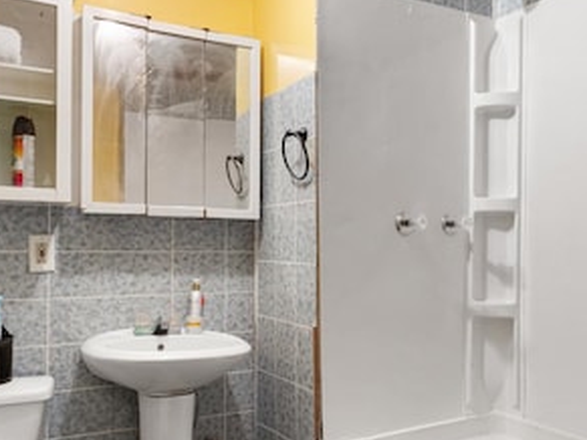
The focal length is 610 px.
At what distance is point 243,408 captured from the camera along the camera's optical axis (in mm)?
2390

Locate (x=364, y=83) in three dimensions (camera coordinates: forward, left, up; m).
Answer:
(2.06, -0.24, 0.46)

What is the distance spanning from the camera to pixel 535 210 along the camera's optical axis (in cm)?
212

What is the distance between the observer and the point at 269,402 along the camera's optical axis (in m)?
2.29

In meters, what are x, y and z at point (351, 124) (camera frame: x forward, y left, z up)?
(2.04, -0.20, 0.32)

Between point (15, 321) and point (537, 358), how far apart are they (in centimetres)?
180

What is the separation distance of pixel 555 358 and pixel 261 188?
123cm

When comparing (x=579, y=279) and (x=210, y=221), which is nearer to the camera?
(x=579, y=279)

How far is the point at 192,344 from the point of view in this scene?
7.12 ft

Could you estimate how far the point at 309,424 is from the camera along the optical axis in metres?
2.01

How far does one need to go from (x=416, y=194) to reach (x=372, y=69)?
0.46 meters

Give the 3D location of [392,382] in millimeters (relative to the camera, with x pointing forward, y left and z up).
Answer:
(2081, -350, -571)

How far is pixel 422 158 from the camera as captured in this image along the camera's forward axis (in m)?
2.16

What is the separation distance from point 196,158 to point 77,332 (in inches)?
29.6

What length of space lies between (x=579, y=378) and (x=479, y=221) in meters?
0.66

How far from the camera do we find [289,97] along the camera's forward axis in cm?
217

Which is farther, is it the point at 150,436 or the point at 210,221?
the point at 210,221

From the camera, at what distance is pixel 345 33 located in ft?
6.71

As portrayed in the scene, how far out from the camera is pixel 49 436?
2.12 m

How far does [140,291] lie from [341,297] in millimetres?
769
